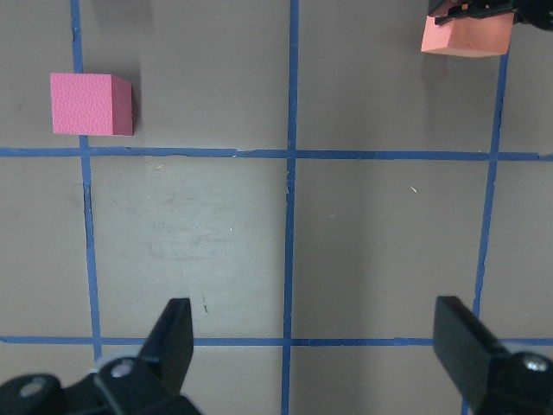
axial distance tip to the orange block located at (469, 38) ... 0.274 metres
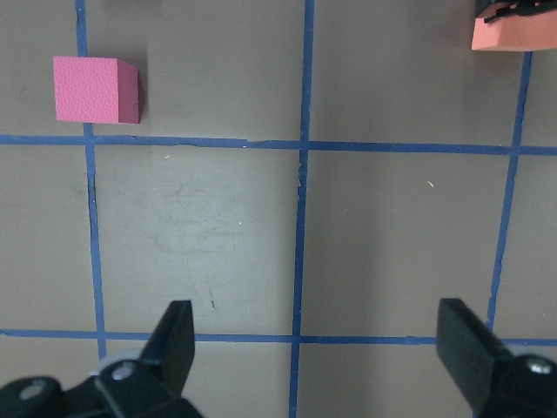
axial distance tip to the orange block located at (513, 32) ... 0.260 metres
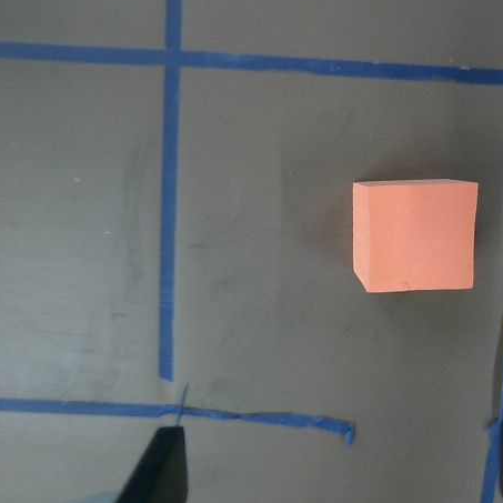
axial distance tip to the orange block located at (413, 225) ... 0.133 metres
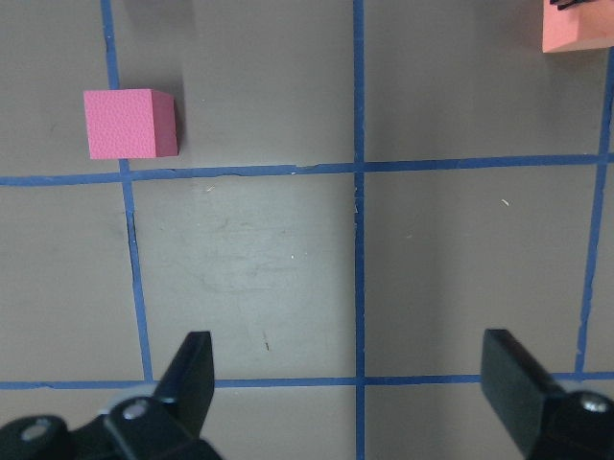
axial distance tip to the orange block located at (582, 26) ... 0.245 metres
